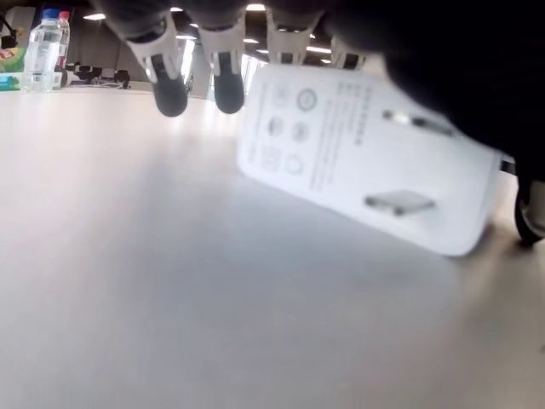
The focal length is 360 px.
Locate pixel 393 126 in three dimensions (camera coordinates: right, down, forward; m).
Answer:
(0.022, -0.015, 0.060)

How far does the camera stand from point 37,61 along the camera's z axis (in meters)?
0.420

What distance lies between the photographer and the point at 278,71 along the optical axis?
7.2 centimetres

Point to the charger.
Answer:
[367,158]

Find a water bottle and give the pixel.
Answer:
(43, 51)

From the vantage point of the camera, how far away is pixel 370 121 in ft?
0.204

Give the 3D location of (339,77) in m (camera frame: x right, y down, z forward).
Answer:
(0.013, -0.026, 0.064)

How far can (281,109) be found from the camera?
7.3 centimetres

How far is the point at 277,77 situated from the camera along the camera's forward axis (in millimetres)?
72

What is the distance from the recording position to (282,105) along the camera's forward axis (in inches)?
2.88

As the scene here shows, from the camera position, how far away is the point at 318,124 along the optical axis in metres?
0.069

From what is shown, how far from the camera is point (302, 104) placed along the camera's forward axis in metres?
0.070
